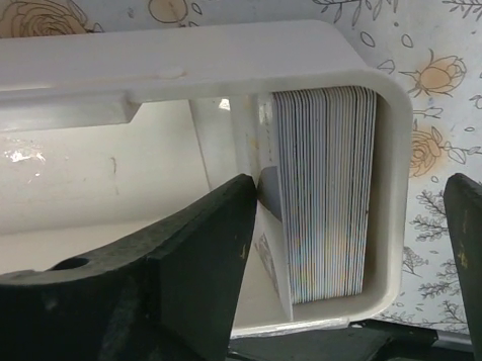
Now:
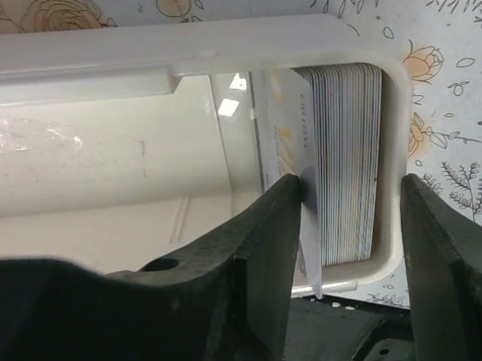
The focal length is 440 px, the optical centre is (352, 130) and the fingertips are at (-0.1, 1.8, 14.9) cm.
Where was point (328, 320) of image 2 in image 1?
[334, 338]
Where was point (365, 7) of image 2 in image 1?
[382, 13]
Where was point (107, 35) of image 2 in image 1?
[78, 46]
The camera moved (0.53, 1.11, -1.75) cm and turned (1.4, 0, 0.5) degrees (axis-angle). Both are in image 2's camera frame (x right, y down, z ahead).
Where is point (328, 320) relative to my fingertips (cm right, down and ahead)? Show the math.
In image 1: (334, 338)
Lens distortion: small
Without the rotation = (334, 338) rotated by (-1.4, 0, -0.5) degrees = (336, 351)
Shift in y = 351 − 320 = 31 px
Pixels from centre = 351 − 130 = 221 px
Depth = (focal length × move down − pixels from centre × move ahead) ÷ shift = (440 × 1.11 − 221 × (-1.75)) ÷ 31 = (488.4 − (-386.75)) ÷ 31 = 875.15 ÷ 31 = 28.2 cm
Right of the camera = (x − centre x) × depth ÷ focal length = (328 − 352) × 28.2 ÷ 440 = -1.5 cm
Down from the camera = (y − centre y) × depth ÷ focal length = (320 − 130) × 28.2 ÷ 440 = 12.2 cm
From the fingertips = (right, down, depth) − fingertips = (-1.5, 12.2, 28.2) − (-0.1, 1.8, 14.9) = (-1.4, 10.4, 13.3) cm
If I closed now, would that point be between the fingertips? no
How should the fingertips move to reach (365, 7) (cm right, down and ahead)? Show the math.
In image 1: (382, 13)
Lens distortion: small
Without the rotation = (382, 13) rotated by (-1.4, 0, -0.5) degrees = (381, 24)
Shift in y = 24 − 7 = 17 px
Pixels from centre = 24 − 130 = -106 px
Depth = (focal length × move down − pixels from centre × move ahead) ÷ shift = (440 × 1.11 − (-106) × (-1.75)) ÷ 17 = (488.4 − 185.5) ÷ 17 = 302.9 ÷ 17 = 17.8 cm
Right of the camera = (x − centre x) × depth ÷ focal length = (365 − 352) × 17.8 ÷ 440 = 0.5 cm
Down from the camera = (y − centre y) × depth ÷ focal length = (7 − 130) × 17.8 ÷ 440 = -5.0 cm
From the fingertips = (right, down, depth) − fingertips = (0.5, -5.0, 17.8) − (-0.1, 1.8, 14.9) = (0.6, -6.8, 2.9) cm
If I closed now, would that point be between the fingertips? no
